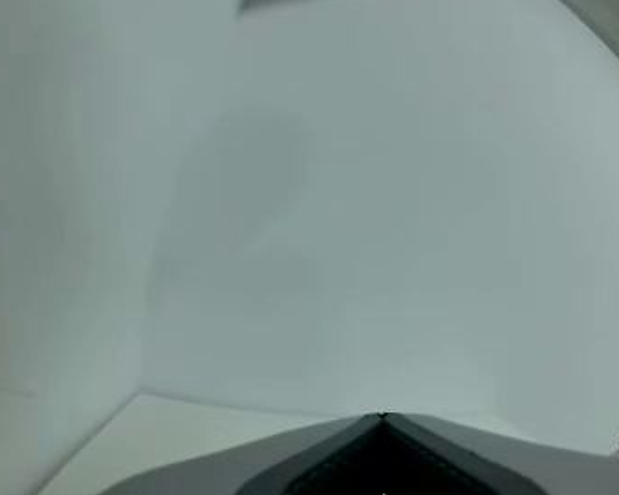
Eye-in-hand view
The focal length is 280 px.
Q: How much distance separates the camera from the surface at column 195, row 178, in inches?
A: 20.6
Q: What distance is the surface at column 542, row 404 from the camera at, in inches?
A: 20.7
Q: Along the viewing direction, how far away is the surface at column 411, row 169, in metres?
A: 0.560
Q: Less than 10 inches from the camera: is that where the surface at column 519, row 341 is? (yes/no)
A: no
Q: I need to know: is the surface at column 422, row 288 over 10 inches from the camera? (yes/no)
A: yes
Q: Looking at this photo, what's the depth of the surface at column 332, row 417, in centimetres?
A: 49.0
